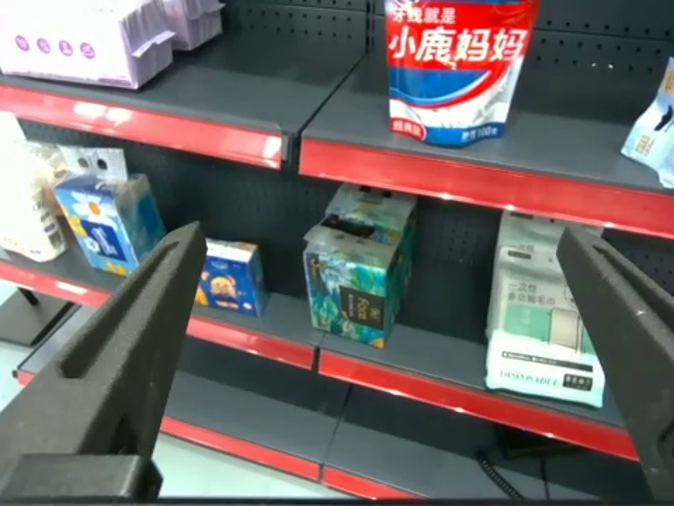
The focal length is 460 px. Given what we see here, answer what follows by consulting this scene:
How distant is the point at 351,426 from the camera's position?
995 millimetres

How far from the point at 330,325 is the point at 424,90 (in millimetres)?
420

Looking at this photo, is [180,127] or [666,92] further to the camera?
[180,127]

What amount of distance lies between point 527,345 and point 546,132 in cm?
33.7

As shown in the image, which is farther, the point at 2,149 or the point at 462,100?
the point at 2,149

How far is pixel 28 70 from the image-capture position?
59.3 cm

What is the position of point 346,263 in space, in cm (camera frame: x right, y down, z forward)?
(1.3, 1.6, 65.6)

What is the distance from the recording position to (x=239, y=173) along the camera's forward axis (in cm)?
90.0

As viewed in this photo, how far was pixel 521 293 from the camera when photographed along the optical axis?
0.718m

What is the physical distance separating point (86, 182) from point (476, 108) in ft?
2.091

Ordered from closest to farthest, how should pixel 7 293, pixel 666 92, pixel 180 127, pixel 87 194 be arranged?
pixel 666 92, pixel 180 127, pixel 87 194, pixel 7 293

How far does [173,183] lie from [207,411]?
1.626ft

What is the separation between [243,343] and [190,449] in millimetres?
424

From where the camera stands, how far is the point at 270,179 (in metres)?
0.884

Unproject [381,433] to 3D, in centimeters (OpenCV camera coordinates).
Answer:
(9.6, 39.2, 98.5)

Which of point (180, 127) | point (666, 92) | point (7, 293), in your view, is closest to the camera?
point (666, 92)

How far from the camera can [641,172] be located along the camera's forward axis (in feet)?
1.475

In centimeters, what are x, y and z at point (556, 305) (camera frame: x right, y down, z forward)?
(34.4, 8.3, 70.6)

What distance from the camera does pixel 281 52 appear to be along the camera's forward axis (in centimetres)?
68.7

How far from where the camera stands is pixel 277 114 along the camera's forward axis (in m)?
0.540

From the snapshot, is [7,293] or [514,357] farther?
[7,293]

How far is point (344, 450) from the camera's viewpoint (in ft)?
3.137

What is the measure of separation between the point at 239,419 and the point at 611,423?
71.0cm
